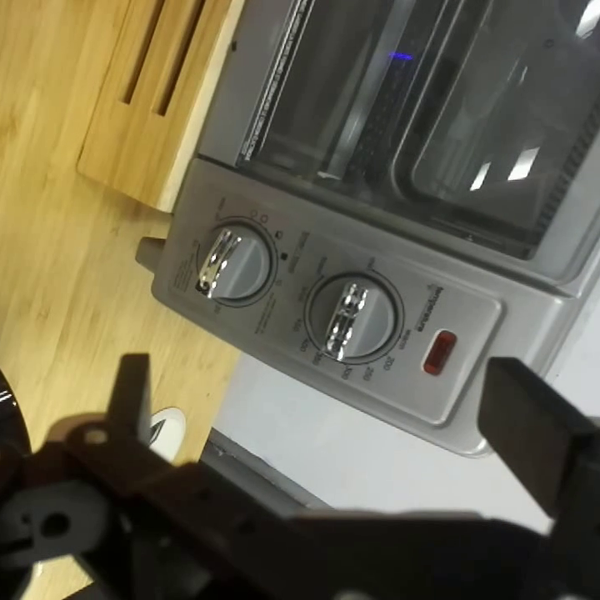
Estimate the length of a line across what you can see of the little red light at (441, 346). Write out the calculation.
Physical size ≈ 2.0 cm
Edges: (430, 373), (449, 331)
Size in pixels = √((449 - 430)² + (373 - 331)²) = 46 px
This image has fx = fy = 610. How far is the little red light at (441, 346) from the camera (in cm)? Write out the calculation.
Distance = focal length × physical size / size in pixels = 610 × 2.0 / 46 = 26.5 cm
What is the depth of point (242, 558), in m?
0.08
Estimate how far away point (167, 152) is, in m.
0.31
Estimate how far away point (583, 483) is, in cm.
9.6
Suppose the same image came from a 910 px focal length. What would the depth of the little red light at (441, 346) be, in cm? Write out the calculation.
Distance = focal length × physical size / size in pixels = 910 × 2.0 / 46 = 39.6 cm
